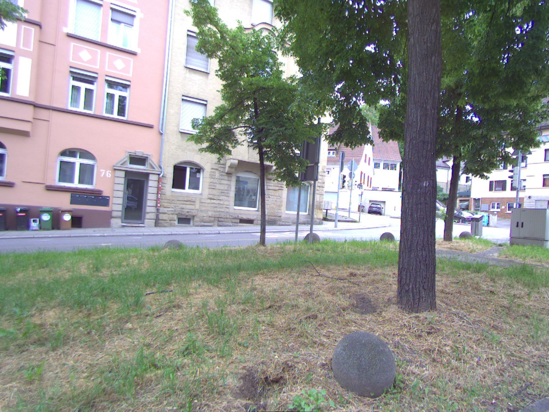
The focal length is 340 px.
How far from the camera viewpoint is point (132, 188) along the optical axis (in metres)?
16.8

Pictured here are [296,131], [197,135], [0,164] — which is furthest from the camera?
[0,164]

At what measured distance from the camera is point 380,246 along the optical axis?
849 centimetres

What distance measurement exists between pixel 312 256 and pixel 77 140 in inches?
535

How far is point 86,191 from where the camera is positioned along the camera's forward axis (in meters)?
15.6

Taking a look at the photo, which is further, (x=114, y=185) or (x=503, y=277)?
(x=114, y=185)

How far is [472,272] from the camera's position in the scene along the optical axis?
19.2ft

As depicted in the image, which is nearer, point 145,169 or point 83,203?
point 83,203

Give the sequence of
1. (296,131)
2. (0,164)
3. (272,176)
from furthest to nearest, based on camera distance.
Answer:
(0,164)
(272,176)
(296,131)

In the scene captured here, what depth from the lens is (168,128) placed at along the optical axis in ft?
56.4

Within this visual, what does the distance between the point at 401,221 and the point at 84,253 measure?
6054mm

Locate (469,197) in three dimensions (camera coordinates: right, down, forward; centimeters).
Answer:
(3044, -120, 5153)

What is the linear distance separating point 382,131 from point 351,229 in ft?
37.3

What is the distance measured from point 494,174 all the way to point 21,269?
5664cm

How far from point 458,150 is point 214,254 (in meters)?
9.47

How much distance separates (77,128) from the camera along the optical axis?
50.4 feet

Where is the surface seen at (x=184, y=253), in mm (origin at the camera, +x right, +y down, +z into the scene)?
(-1719, 875, 6518)

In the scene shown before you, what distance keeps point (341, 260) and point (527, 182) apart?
154 feet

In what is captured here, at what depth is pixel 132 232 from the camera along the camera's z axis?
14.2 m

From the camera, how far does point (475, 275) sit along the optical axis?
5722 millimetres

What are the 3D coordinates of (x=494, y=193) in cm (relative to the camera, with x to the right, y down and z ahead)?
(3229, -179, 4835)

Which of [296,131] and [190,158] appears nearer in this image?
[296,131]

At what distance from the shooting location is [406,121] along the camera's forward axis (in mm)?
4025
